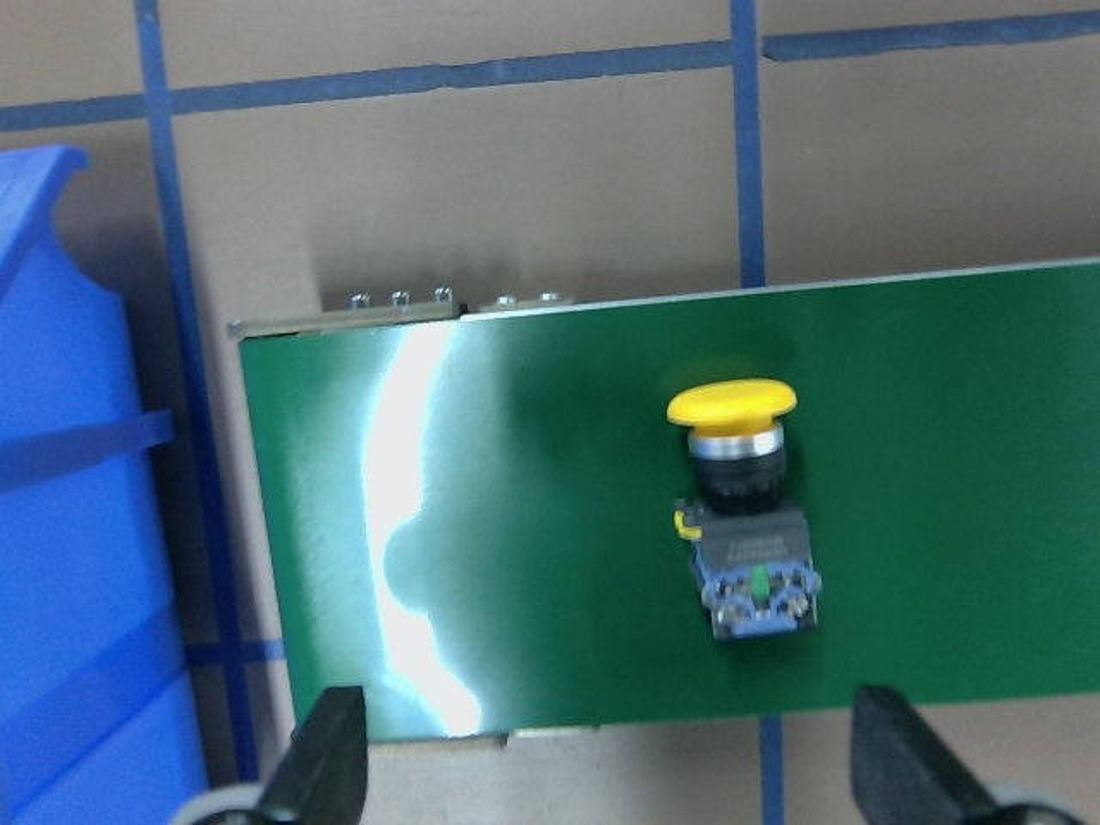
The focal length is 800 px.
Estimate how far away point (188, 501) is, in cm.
35.1
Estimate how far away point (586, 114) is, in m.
0.322
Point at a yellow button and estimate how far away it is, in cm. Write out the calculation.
Pixel: (727, 408)
Edges: (667, 413), (796, 403)
Size in the image = √((796 - 667)² + (413 - 403)²) = 129 px
Physical size ≈ 4.2 cm
Depth = focal length × physical size / size in the image = 800 × 4.2 / 129 = 26.0 cm
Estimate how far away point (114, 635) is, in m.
0.306
